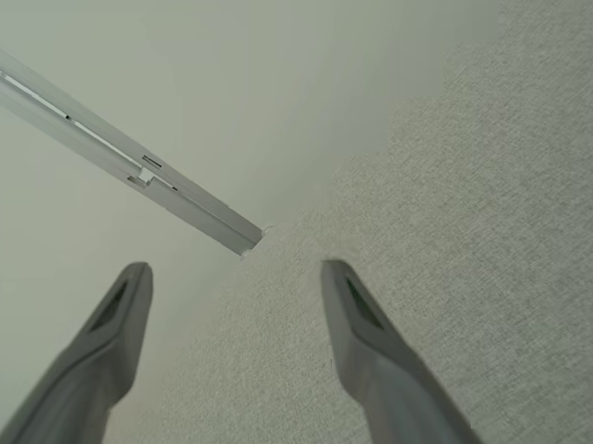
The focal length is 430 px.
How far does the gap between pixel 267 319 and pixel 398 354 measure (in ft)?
0.939

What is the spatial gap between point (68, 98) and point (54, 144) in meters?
0.087

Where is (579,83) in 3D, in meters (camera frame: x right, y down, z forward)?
(0.153, -0.075, 0.262)

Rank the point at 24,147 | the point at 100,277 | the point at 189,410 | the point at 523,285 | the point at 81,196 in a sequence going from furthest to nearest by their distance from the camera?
the point at 100,277, the point at 81,196, the point at 24,147, the point at 189,410, the point at 523,285

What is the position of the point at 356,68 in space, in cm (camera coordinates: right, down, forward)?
(9.2, -24.0, 70.8)

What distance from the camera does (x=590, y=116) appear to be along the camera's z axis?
24.4cm

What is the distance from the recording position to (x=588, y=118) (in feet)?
0.803

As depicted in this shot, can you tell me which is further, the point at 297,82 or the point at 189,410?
the point at 297,82

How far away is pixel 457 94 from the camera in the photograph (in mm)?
348

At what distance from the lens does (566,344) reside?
0.189 metres

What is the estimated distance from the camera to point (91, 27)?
0.610 m

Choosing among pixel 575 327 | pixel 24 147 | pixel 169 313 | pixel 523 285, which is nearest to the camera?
pixel 575 327

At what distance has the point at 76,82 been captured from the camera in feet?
2.104

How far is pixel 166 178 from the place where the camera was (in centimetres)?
74.2

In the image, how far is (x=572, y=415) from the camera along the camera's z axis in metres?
0.174

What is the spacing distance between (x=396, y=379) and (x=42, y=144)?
762 millimetres

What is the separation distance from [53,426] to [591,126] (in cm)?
26.9

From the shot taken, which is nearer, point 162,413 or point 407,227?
point 407,227

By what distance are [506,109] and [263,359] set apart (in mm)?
236

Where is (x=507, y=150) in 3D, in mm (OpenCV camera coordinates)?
(120, -41, 273)

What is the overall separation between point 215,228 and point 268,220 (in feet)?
0.333

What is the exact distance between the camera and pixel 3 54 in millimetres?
599

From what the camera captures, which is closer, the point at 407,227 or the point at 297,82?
the point at 407,227
